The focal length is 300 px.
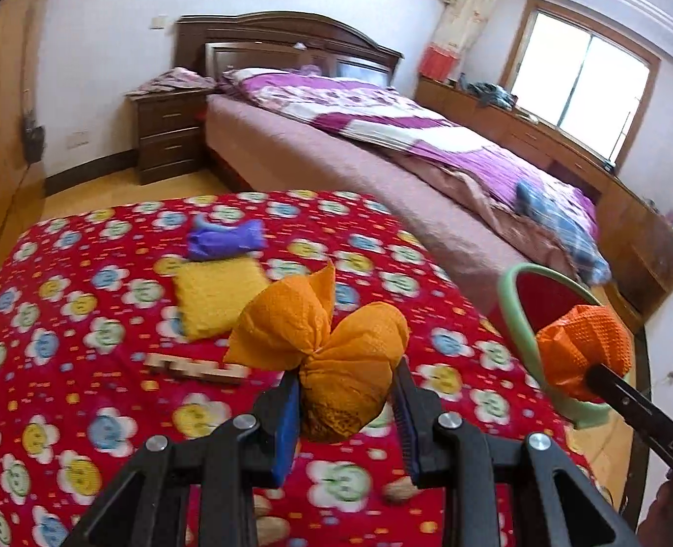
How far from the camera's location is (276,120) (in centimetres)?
113.9

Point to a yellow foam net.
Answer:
(217, 296)

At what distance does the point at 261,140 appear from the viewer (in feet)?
3.607

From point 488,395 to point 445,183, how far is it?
723 mm

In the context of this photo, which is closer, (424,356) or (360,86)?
(424,356)

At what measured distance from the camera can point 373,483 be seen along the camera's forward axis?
0.160 metres

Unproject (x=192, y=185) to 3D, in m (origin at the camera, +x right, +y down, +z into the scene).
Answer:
(-0.793, -0.488, 1.485)

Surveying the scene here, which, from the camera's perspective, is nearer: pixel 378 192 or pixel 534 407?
pixel 534 407

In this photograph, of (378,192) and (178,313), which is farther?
(378,192)

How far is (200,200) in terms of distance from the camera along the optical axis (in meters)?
0.366

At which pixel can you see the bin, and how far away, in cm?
(518, 307), 28.3 cm

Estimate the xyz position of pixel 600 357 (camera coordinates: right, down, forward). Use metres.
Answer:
(0.172, 0.053, 0.136)

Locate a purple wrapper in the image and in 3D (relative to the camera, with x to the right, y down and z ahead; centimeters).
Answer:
(225, 244), at (-10.6, -2.8, 27.5)

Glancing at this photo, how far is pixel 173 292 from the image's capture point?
24.8cm

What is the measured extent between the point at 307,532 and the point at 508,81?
3.764 m

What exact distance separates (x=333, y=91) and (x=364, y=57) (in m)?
0.972

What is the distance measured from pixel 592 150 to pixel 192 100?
3.522 metres

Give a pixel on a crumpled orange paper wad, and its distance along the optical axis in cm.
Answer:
(335, 350), 10.0 cm

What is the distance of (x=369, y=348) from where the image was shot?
0.099m

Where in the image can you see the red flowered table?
[84, 307]

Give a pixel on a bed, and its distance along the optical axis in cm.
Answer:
[404,159], 94.2 cm

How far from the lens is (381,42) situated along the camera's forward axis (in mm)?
2215

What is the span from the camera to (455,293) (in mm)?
321
